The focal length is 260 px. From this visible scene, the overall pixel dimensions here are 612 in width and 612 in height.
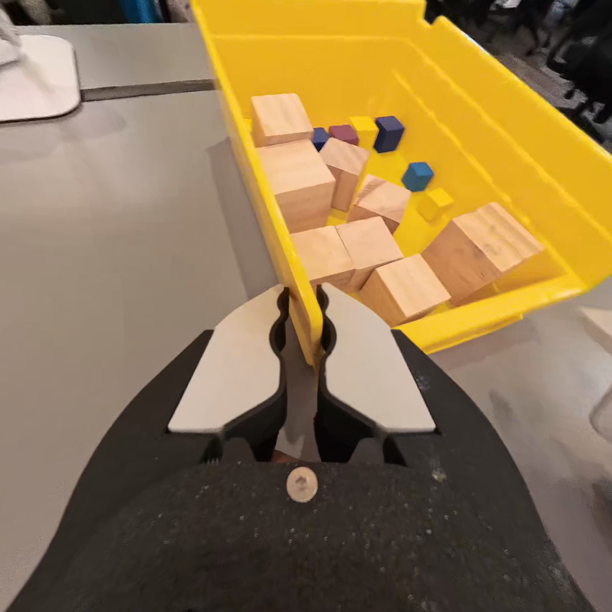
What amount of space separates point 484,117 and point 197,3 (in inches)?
9.29

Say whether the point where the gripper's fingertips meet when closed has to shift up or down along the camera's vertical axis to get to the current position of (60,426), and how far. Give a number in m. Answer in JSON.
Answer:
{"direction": "down", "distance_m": 0.079}

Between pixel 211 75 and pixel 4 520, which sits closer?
pixel 4 520

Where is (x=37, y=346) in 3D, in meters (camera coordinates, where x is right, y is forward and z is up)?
(-0.173, 0.165, -0.026)

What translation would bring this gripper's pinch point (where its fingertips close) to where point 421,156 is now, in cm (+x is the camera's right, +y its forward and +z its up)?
(12.3, 12.9, 14.8)

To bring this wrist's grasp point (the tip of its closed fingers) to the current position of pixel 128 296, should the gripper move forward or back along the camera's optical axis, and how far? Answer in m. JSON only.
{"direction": "forward", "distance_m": 0.044}

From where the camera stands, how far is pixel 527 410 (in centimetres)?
18.7

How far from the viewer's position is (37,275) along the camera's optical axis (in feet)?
0.607

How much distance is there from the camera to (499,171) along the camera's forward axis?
0.695ft

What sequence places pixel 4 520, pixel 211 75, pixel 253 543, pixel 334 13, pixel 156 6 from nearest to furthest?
pixel 253 543
pixel 4 520
pixel 334 13
pixel 211 75
pixel 156 6

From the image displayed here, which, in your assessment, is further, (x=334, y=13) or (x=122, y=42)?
(x=122, y=42)

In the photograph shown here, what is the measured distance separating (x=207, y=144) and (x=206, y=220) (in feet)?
0.344

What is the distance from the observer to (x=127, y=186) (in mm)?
231

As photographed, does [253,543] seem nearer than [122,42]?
Yes

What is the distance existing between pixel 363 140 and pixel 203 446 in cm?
31.0

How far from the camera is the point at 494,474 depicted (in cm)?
5.4

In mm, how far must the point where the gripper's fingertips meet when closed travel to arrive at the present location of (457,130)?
225

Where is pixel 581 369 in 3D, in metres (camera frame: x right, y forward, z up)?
(0.222, 0.207, -0.051)

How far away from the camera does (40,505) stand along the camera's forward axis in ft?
0.434

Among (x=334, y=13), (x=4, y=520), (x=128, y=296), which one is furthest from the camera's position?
(x=334, y=13)

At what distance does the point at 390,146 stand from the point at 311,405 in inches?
11.29

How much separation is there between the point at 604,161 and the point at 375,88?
0.726 feet

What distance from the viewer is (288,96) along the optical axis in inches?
8.12

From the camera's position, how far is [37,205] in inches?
8.29

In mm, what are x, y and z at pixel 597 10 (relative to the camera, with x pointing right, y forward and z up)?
(1304, 1149, 1320)

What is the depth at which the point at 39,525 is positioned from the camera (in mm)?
129

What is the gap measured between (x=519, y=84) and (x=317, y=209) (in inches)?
6.77
